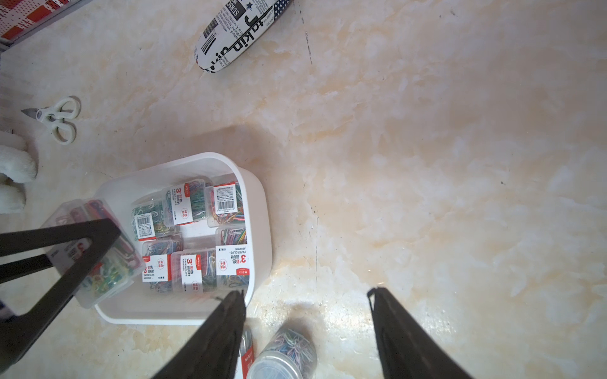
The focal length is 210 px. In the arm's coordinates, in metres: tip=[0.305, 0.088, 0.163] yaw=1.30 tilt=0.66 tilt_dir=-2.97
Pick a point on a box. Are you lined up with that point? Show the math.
Box: pixel (261, 223)
Spot straight below the gripper: (348, 252)
Offset right in the picture ≈ -0.091 m
Offset up in the picture ≈ 0.029 m
Picture right, in the arm's axes = (cos(yaw), sin(yaw)) = (cos(1.30), sin(1.30)) = (0.267, 0.964)
Picture up, in the arm's axes = (-sin(yaw), cos(yaw)) = (-0.964, 0.267)
Move = offset right × picture right + offset up × picture up = -0.091 × (0.267, 0.964) + 0.029 × (-0.964, 0.267) = (-0.052, -0.080) m
New position = tip + move = (0.305, 0.088) + (-0.052, -0.080) = (0.253, 0.008) m
Length of the move = √((-0.052)² + (-0.080)²) = 0.095 m
Lined up (within 0.02 m)? 0.095 ≥ 0.02, so no
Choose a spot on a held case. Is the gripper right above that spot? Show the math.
Held case: pixel (115, 276)
Spot straight below the gripper: (348, 252)
Offset right in the picture ≈ -0.165 m
Offset up in the picture ≈ -0.008 m
Picture right, in the arm's axes = (cos(yaw), sin(yaw)) = (cos(1.30), sin(1.30)) = (0.267, 0.964)
Picture up, in the arm's axes = (-sin(yaw), cos(yaw)) = (-0.964, 0.267)
Move = offset right × picture right + offset up × picture up = -0.165 × (0.267, 0.964) + (-0.008) × (-0.964, 0.267) = (-0.036, -0.161) m
New position = tip + move = (0.305, 0.088) + (-0.036, -0.161) = (0.269, -0.073) m
Length of the move = √((-0.036)² + (-0.161)²) = 0.165 m
Lined up (within 0.02 m)? 0.165 ≥ 0.02, so no
